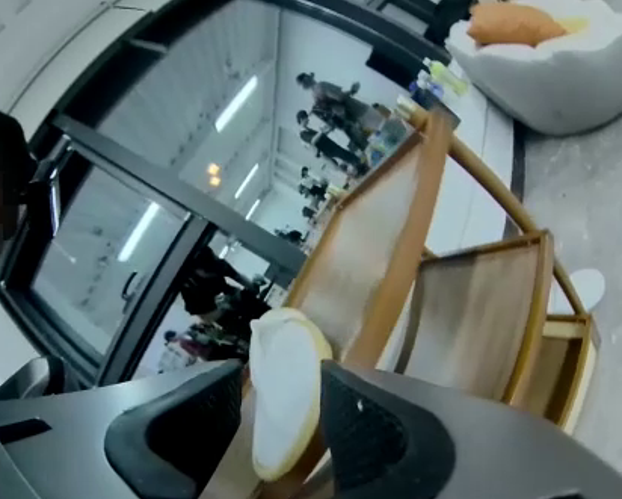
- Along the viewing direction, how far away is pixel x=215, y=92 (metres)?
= 3.111
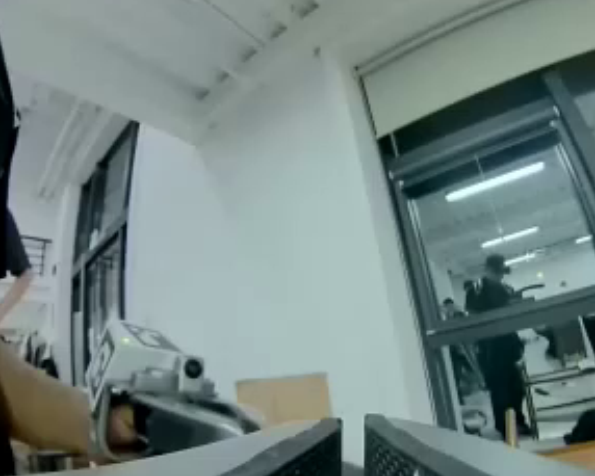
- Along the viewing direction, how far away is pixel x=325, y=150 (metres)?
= 1.489
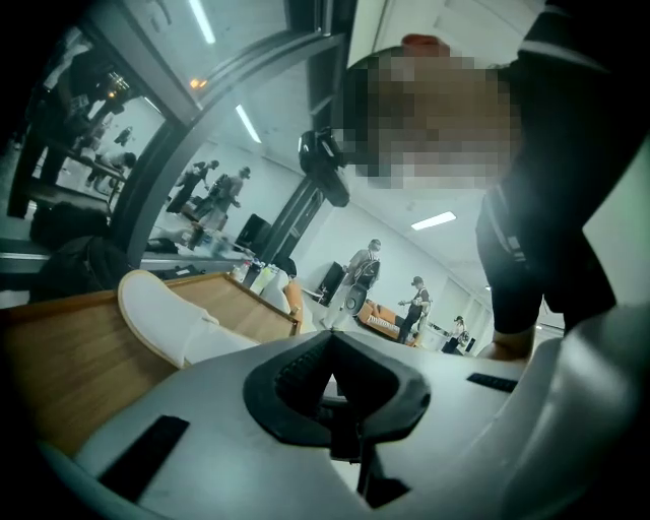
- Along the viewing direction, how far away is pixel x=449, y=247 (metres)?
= 3.339
